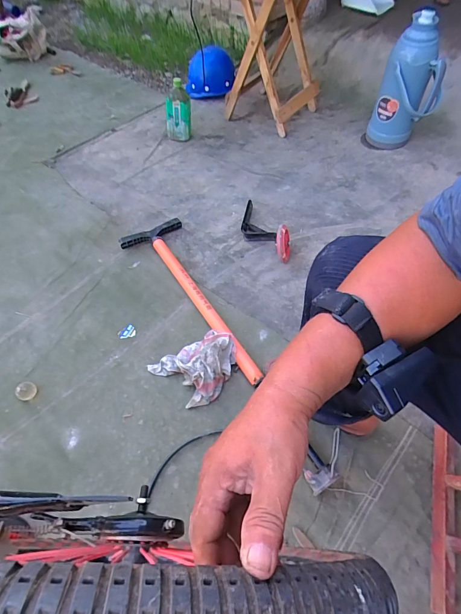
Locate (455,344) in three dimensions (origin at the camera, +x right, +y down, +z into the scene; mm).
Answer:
(229, 38, 347)

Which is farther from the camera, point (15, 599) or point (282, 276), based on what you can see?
point (282, 276)

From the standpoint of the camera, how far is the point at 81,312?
3.013ft

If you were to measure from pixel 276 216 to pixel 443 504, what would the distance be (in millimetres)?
865

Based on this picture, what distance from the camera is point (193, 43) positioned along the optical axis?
1920mm

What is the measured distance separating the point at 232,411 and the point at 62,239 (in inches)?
30.53

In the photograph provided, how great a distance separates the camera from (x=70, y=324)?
89.2 cm

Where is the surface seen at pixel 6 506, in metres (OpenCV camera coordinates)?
(-0.197, 0.176, 0.301)

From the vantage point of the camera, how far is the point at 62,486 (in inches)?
26.48

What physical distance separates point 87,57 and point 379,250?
2287mm

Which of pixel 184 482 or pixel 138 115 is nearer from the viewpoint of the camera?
pixel 184 482

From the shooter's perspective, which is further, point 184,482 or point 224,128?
point 224,128

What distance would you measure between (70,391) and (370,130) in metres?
1.302

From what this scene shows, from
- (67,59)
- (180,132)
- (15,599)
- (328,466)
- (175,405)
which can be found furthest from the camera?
(67,59)

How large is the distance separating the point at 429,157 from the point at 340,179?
36.0cm

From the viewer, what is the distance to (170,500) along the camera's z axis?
0.657 metres

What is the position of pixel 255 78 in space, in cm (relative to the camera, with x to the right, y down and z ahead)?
(10.4, -95.1, 141.9)

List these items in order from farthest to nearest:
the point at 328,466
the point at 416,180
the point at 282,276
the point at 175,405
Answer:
1. the point at 416,180
2. the point at 282,276
3. the point at 175,405
4. the point at 328,466

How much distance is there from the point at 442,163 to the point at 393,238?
1180 millimetres

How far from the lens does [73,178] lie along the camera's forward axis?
126.0 cm

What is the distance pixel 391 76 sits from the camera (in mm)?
1073

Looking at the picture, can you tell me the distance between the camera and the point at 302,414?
256 mm

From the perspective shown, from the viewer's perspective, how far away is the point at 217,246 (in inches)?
41.45
